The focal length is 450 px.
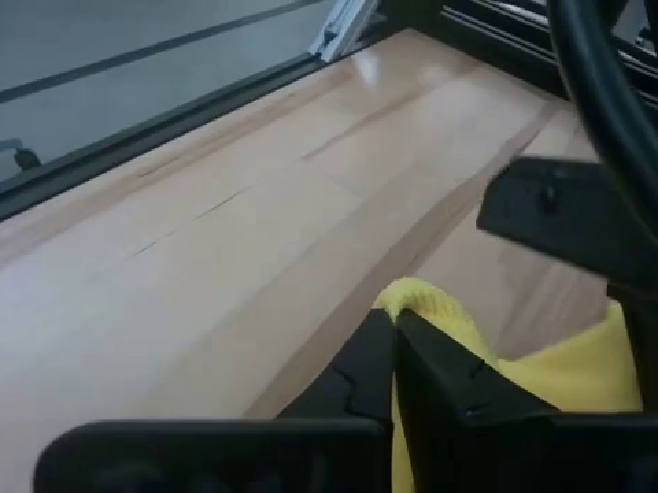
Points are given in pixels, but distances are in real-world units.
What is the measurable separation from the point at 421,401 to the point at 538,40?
1.156 ft

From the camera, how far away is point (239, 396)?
0.152 metres

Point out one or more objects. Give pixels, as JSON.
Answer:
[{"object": "yellow towel", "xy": [422, 297]}]

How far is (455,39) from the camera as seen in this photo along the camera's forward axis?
36.4cm

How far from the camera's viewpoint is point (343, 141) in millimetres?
257

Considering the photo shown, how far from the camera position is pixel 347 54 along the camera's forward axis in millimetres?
329

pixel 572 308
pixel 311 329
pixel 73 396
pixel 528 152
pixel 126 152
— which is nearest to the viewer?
pixel 73 396

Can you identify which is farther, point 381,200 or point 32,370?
point 381,200

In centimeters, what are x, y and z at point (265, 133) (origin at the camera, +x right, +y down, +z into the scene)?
(-3.5, -6.3, 25.1)

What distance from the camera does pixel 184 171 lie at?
22.1cm

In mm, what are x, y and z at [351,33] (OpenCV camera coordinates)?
(16, -153, 319)

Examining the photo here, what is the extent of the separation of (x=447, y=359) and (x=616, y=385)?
0.108 m

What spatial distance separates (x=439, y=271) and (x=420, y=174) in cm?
6.9

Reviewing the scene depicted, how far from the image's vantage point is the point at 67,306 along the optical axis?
0.165 metres

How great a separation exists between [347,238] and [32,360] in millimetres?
129

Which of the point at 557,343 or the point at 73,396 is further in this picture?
the point at 557,343

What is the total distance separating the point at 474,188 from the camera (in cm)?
24.6

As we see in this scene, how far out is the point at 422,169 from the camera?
0.251 m
